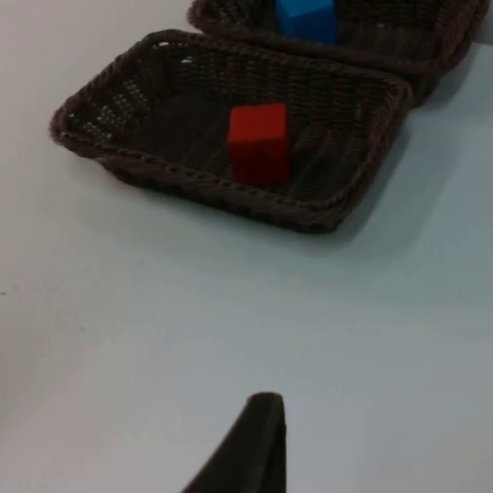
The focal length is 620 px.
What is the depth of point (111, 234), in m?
0.55
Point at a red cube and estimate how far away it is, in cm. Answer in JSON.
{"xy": [258, 143], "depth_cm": 52.7}
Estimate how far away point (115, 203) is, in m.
0.57
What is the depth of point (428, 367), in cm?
44.7
